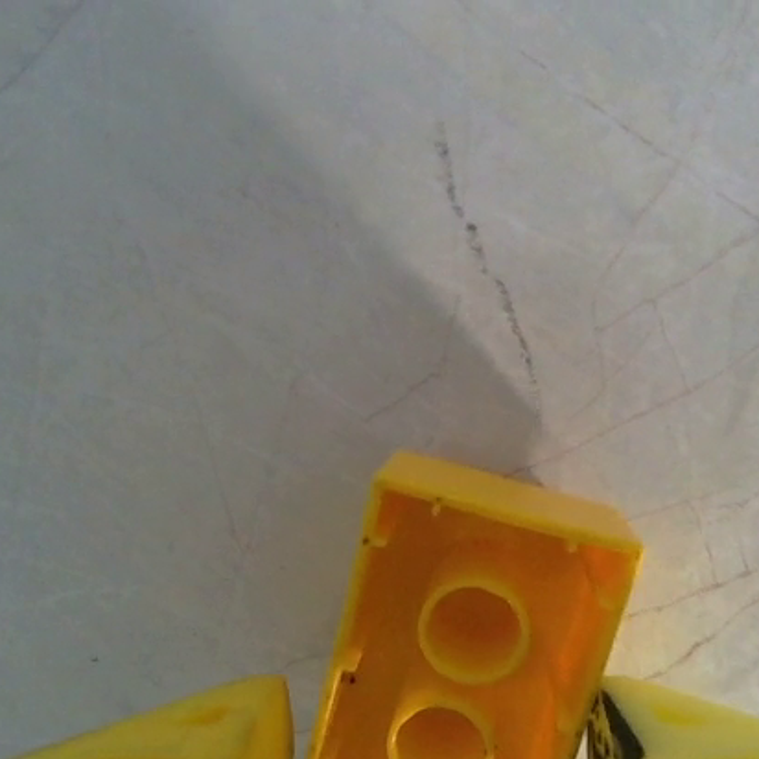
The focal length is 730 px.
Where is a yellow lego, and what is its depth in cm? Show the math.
Location: (492, 584)
Endpoints: (337, 641), (588, 708)
Span in the image = √((588 - 337)² + (708 - 641)²) = 260 px
True span ≈ 3.1 cm
Depth = focal length · true span / span in the image = 730 · 3.1 / 260 = 8.7 cm
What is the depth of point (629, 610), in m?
0.106
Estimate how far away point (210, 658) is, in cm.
11.4
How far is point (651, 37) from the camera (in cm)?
9.5
